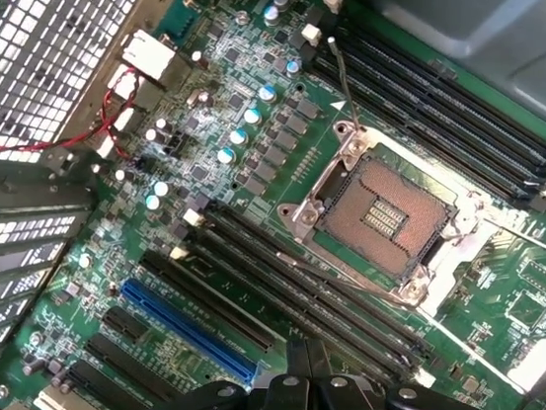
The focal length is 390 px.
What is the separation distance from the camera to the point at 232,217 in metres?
0.220

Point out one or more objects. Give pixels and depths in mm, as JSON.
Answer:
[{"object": "square CPU socket", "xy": [383, 213], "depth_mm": 218}]

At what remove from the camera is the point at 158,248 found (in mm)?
231

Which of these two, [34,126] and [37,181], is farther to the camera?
[37,181]

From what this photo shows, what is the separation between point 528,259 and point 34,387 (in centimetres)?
30.2

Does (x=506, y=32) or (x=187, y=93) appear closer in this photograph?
(x=506, y=32)

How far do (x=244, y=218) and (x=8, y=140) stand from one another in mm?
119

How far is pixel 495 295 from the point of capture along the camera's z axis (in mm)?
213

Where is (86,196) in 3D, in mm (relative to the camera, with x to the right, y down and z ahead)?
(-111, -5, 230)

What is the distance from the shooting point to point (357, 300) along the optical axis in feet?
0.707

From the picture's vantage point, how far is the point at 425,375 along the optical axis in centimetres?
20.2

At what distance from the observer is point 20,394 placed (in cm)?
24.1

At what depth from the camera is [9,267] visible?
0.646ft

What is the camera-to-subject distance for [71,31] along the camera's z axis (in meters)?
0.165

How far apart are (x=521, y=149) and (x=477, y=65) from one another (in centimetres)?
5.1

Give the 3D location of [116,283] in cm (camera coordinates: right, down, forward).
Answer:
(-9.5, 4.7, 23.4)

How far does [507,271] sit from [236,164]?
6.39 inches

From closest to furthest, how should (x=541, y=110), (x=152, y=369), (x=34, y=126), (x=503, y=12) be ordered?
(x=503, y=12)
(x=34, y=126)
(x=541, y=110)
(x=152, y=369)
